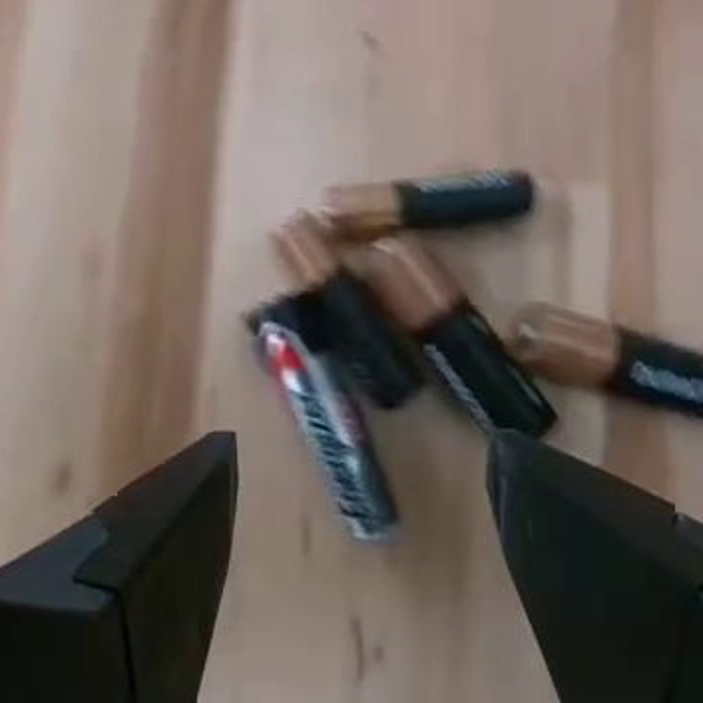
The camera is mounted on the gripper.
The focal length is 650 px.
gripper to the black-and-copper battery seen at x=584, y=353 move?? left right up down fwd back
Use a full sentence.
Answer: Using the gripper's own axes, the move from the fingertips to the black-and-copper battery seen at x=584, y=353 is 45 millimeters to the right, 10 millimeters up and 28 millimeters forward.
